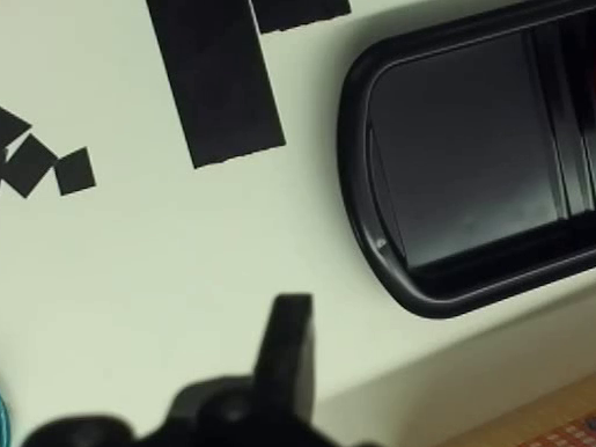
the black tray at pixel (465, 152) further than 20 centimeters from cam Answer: Yes
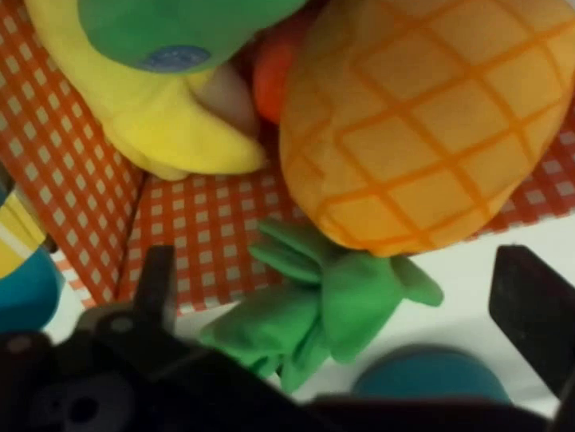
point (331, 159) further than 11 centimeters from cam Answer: Yes
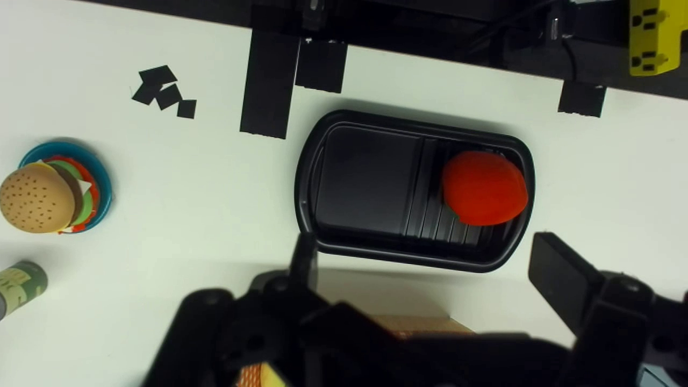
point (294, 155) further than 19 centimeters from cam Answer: Yes
